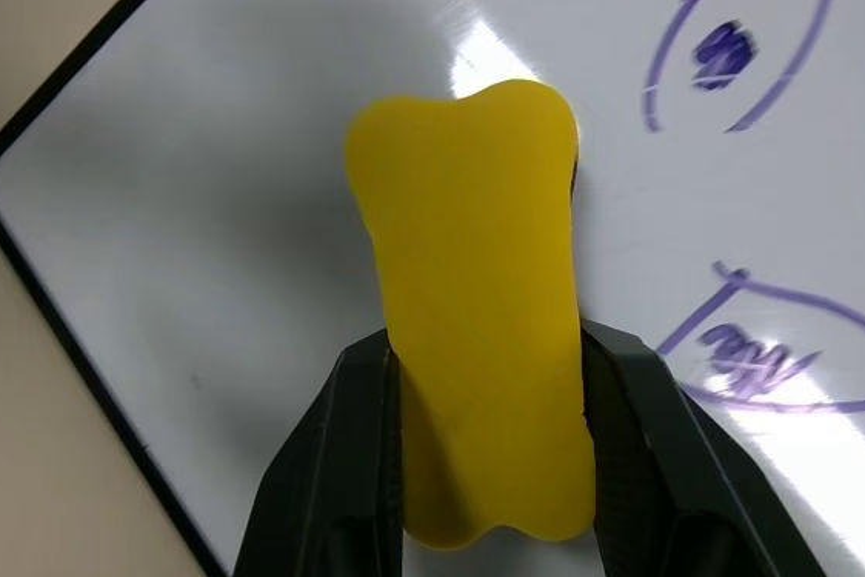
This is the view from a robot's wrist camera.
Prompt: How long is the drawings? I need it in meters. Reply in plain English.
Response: Tip to tip, the drawings measures about 0.012 m.

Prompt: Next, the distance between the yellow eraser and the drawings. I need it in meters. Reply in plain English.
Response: Measured point to point, the yellow eraser and the drawings are 0.060 m apart.

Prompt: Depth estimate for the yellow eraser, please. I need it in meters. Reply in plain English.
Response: The yellow eraser sits 0.084 m from the camera.

